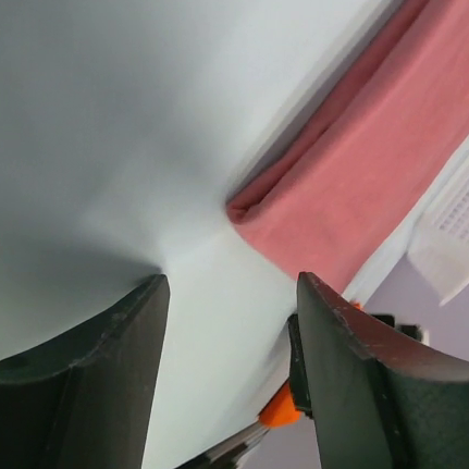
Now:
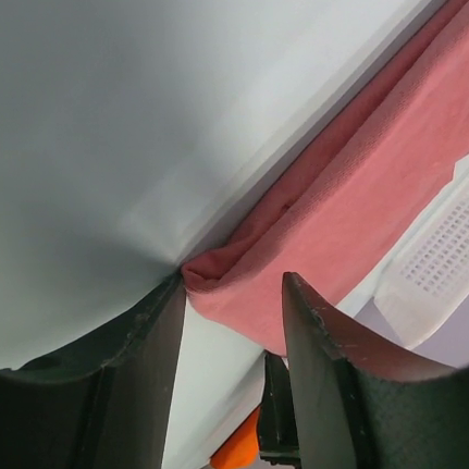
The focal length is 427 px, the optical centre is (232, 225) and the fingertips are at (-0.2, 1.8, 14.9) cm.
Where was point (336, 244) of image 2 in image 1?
[373, 184]
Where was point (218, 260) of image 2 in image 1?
[258, 185]
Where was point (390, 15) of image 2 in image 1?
out of view
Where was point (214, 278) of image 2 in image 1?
[257, 202]
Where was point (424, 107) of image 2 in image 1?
[455, 32]
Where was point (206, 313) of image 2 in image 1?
[252, 242]
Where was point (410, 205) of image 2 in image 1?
[442, 145]
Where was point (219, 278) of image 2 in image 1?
[261, 200]
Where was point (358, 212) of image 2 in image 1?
[393, 151]
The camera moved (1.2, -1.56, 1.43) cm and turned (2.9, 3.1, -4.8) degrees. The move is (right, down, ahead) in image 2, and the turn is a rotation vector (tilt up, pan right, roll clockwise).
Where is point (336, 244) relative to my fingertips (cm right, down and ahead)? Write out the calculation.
Match in image 1: (373, 184)
Lens distortion: small
Without the rotation = (373, 184) rotated by (-2.9, -3.1, 4.8) degrees = (349, 217)
Parallax in y = 217 - 244 = -27 px
Pixels from centre = 217 - 225 = -8 px
Depth = (focal length * move down - pixels from centre * move ahead) / parallax = (427 * (-1.56) - (-8) * 1.43) / (-27) = (-666.12 - (-11.44)) / (-27) = -654.68 / (-27) = 24.2 cm
Right of the camera = (x - centre x) * depth / focal length = (336 - 232) * 24.2 / 427 = 5.9 cm
Down from the camera = (y - centre y) * depth / focal length = (244 - 225) * 24.2 / 427 = 1.1 cm
Offset = (right, down, depth) - fingertips = (5.9, 1.1, 24.2) - (-0.2, 1.8, 14.9) = (6.1, -0.7, 9.3) cm
Between the fingers? no
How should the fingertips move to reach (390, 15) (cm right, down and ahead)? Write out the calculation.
Match in image 1: out of view, so can't triangulate
Depth ≈ 14.9 cm
Right of the camera = (x - centre x) * depth / focal length = (390 - 232) * 14.9 / 427 = 5.5 cm
Down from the camera = (y - centre y) * depth / focal length = (15 - 225) * 14.9 / 427 = -7.3 cm
Offset = (right, down, depth) - fingertips = (5.5, -7.3, 14.9) - (-0.2, 1.8, 14.9) = (5.7, -9.1, 0.0) cm
Between the fingers? no
